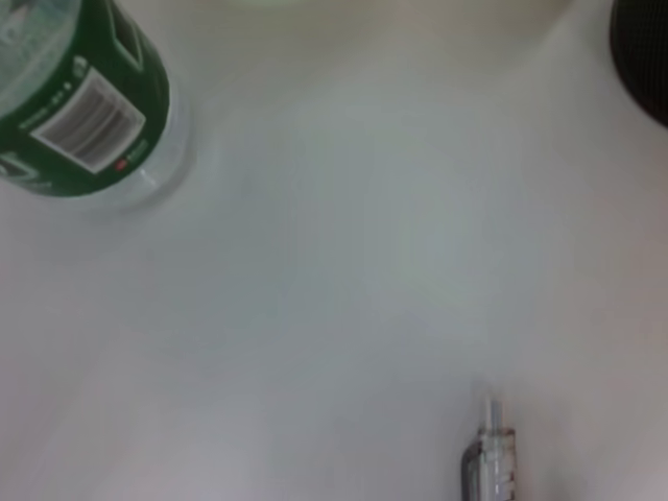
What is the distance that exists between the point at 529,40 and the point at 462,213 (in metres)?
0.063

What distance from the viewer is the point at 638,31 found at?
0.626 ft

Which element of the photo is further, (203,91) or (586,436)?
(203,91)

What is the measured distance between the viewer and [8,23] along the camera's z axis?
122mm

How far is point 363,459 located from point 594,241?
97mm

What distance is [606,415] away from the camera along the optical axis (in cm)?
18.7

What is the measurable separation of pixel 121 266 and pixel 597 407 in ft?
0.506

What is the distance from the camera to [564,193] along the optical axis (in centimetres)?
20.0

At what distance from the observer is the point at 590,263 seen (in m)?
0.195

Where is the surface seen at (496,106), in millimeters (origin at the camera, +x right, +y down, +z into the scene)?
(51, -47, 208)

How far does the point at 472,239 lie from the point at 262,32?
101 mm

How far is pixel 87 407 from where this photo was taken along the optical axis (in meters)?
0.200

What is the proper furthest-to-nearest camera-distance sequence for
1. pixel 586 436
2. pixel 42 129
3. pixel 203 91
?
pixel 203 91, pixel 586 436, pixel 42 129

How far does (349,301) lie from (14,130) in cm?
10.4

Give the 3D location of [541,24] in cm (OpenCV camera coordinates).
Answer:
(6.6, -7.6, 21.2)

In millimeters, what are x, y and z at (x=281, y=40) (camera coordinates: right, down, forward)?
(-21, -73, 219)

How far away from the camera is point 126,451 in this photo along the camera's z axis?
0.644ft

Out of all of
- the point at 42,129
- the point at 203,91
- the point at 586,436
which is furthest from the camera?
the point at 203,91

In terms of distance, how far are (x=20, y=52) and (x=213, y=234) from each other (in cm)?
9.0

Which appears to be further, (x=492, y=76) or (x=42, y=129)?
(x=492, y=76)

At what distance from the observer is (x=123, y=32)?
156mm

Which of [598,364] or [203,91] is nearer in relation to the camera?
[598,364]

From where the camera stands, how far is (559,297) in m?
0.194
